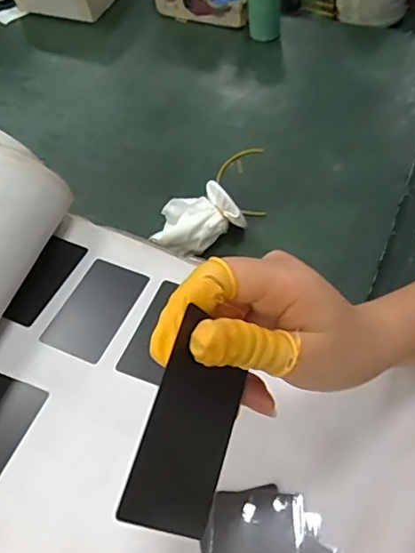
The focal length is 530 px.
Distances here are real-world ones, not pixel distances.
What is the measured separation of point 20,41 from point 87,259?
442 mm

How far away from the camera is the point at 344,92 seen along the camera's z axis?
0.59m

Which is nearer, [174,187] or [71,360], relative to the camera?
[71,360]

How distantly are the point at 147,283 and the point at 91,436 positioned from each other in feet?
0.42

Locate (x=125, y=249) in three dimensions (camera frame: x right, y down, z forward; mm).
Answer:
(-71, -24, 465)

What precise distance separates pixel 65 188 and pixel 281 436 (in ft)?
0.87

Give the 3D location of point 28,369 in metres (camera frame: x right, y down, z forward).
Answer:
(-0.134, 0.069, 0.411)

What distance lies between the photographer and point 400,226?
19.84 inches

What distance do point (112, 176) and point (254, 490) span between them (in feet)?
1.18

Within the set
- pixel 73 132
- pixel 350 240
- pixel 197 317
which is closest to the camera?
pixel 197 317

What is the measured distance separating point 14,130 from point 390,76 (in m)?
0.44

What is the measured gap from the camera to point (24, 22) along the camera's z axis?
758mm

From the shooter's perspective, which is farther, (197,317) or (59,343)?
(59,343)

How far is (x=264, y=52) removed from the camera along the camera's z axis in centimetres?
66.6

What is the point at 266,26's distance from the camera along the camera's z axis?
65.9 cm

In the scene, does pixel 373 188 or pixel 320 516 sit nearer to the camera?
pixel 320 516

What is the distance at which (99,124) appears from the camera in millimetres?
621

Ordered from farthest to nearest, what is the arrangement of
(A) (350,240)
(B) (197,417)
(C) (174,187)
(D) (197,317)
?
(C) (174,187) → (A) (350,240) → (B) (197,417) → (D) (197,317)

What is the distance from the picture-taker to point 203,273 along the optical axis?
231mm

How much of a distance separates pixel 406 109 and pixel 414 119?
16 millimetres

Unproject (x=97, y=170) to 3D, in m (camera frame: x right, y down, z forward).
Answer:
(-0.120, -0.116, 0.580)

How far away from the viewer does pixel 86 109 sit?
635mm

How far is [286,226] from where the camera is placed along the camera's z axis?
1.682 feet
